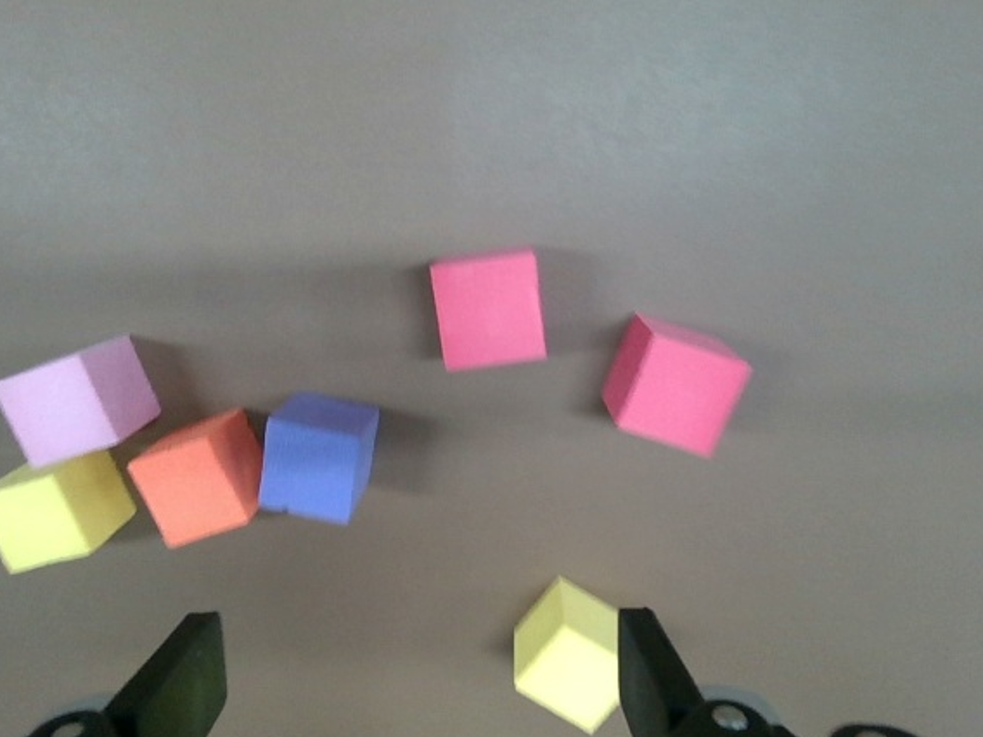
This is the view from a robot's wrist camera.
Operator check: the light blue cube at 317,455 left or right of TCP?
Left.
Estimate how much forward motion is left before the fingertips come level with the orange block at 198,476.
25.6 cm.
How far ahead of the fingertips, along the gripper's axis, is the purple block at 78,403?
25.2 cm.
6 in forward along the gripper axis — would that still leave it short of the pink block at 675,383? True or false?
True.
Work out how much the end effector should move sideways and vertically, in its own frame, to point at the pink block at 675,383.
13.3 cm to the right, then 3.0 cm up.
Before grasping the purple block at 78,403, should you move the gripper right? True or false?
False.
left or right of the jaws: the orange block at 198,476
Left.
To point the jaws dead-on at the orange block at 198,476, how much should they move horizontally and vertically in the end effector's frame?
15.5 cm to the left, then 3.3 cm down.
